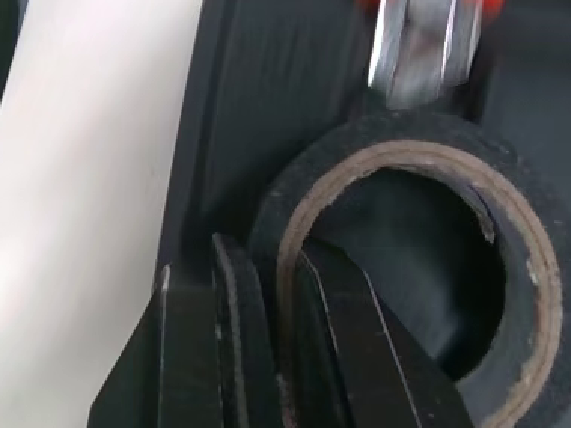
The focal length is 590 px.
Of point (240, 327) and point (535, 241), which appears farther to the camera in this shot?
point (535, 241)

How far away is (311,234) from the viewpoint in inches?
3.81

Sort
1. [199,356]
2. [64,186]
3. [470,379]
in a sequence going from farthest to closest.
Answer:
[64,186]
[470,379]
[199,356]

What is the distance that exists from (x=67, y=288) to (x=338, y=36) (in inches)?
2.94

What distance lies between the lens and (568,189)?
0.329 feet

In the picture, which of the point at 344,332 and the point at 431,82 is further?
the point at 431,82

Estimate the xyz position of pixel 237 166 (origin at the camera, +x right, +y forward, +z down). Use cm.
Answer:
(-0.9, 10.4, -0.8)

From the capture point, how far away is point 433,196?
96 millimetres

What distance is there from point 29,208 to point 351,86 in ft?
0.240

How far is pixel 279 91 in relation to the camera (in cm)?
10.6

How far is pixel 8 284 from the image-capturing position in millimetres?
123

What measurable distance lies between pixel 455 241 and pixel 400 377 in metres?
0.034

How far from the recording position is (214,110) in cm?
10.5

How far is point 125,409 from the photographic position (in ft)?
0.204

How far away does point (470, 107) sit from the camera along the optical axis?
0.103 m

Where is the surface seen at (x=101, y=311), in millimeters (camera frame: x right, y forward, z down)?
(-38, 120, 20)

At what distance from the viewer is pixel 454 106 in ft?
0.340

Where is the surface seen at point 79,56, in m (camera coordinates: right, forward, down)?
(-0.046, 0.128, -0.035)

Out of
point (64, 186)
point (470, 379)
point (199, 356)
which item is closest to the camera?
point (199, 356)

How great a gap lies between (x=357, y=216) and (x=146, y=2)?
0.233 ft
